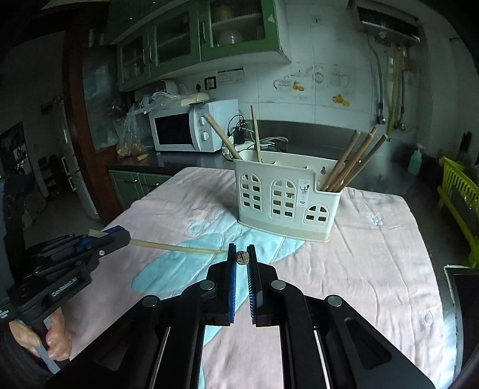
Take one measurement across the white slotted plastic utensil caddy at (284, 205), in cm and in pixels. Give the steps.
True size ~ 15.6 cm
Edge pixels: (280, 235), (291, 154)
Apparent size = sqrt((291 - 280)**2 + (235 - 154)**2) = 82 px
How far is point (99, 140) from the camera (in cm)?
101.5
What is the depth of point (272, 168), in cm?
28.7
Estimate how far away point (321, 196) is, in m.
0.278
